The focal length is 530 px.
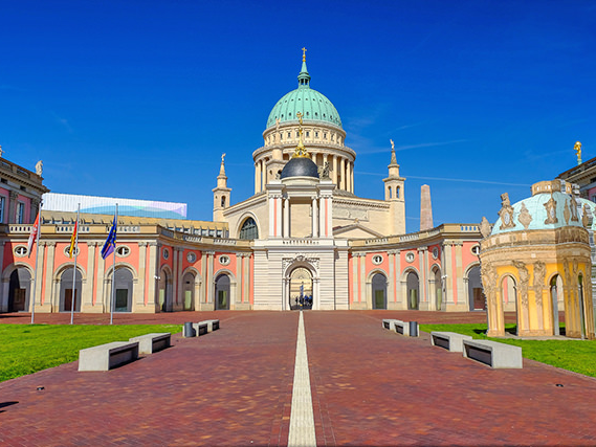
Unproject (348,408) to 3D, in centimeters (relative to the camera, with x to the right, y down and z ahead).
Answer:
(91, 336, 959)

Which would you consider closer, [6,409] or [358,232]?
[6,409]

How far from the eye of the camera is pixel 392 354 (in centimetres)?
1715

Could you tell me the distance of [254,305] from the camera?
56335 millimetres

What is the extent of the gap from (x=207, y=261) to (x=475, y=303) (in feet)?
88.8

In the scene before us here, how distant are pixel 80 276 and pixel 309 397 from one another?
140ft

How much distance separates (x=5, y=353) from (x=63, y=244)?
33.2 meters

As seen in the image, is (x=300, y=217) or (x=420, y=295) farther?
(x=300, y=217)

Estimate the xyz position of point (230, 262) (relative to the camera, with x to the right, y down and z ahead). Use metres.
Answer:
(-7.26, 4.21, 57.46)

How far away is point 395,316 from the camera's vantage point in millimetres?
39609

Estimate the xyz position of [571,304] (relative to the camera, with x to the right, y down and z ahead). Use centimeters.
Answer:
(1138, 336, 2191)

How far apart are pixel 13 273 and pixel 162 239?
1406 cm

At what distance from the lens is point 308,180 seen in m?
67.1

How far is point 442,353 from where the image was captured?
17.5 metres

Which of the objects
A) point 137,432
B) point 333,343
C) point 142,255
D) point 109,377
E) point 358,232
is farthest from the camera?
point 358,232

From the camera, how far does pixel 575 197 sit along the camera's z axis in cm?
2287

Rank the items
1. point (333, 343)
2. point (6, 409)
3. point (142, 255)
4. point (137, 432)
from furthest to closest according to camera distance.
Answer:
1. point (142, 255)
2. point (333, 343)
3. point (6, 409)
4. point (137, 432)

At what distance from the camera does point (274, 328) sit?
1132 inches

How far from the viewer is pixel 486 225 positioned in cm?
2540

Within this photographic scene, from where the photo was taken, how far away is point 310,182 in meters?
65.0

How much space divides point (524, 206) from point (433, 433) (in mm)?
18259

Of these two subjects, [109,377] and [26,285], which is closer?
[109,377]

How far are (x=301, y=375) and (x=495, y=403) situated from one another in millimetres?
4786
